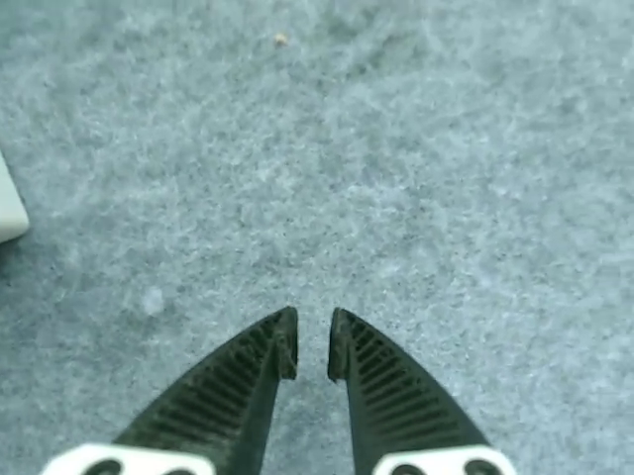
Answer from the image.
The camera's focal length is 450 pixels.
- Depth estimate for point (38, 263), please. [inches] A rough figure will do. Number only.
= 5
- Estimate the distance from the camera to point (422, 288). [inches] A rough figure will do. Number only.
= 5
- What's the distance between point (418, 21) and point (437, 447)? [inches] A rough figure will do. Number only.
= 5
- Which of these is closer to the viewer: point (437, 447) or point (418, 21)?
= point (437, 447)
